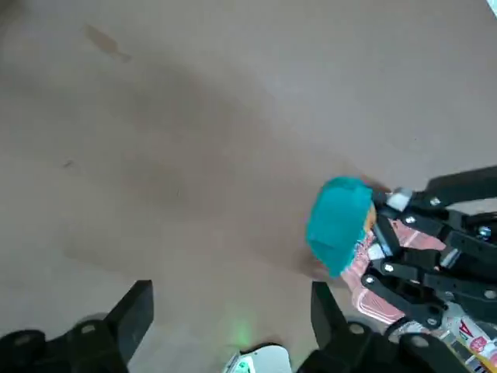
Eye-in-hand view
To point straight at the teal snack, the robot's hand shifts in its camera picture up.
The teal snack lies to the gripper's right.
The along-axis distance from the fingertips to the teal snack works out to 81 mm.
